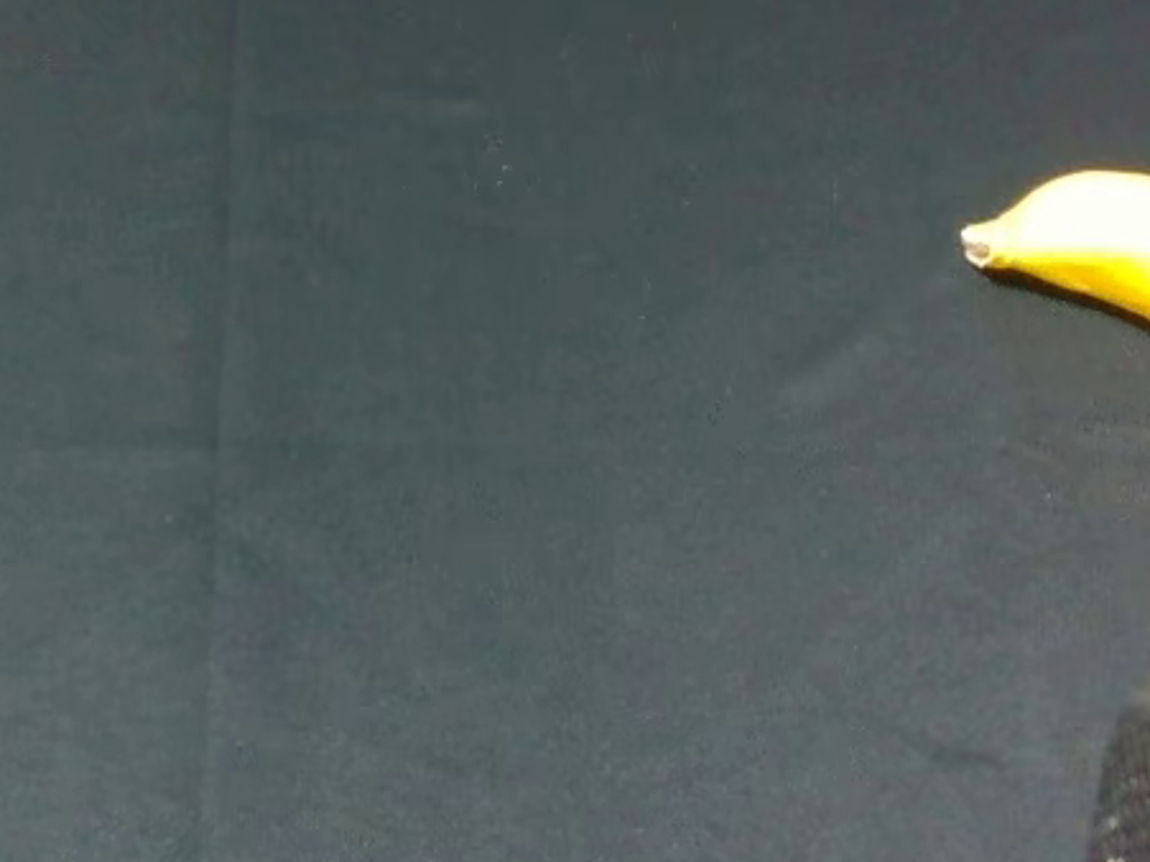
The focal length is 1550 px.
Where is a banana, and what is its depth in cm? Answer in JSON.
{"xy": [1107, 235], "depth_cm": 42.3}
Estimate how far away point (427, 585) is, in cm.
38.7
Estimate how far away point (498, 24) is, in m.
0.49
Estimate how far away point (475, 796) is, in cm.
35.9
